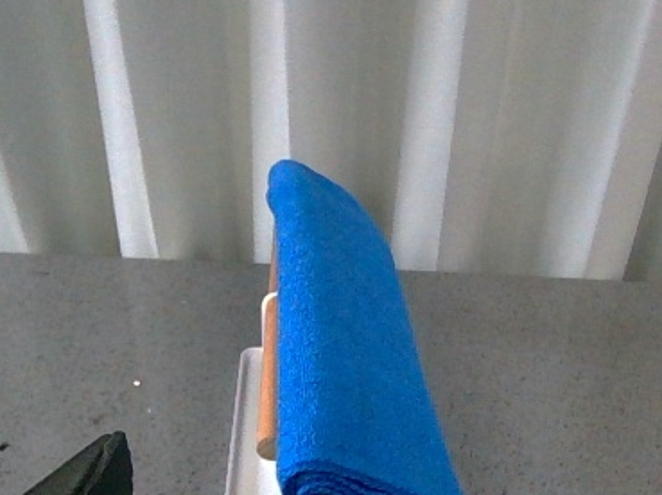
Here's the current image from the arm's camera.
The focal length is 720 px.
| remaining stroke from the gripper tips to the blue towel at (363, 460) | 15.1 cm |
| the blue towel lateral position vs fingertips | left 0.3 cm |
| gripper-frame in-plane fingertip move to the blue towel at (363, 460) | left 0.3 cm, down 13.3 cm |
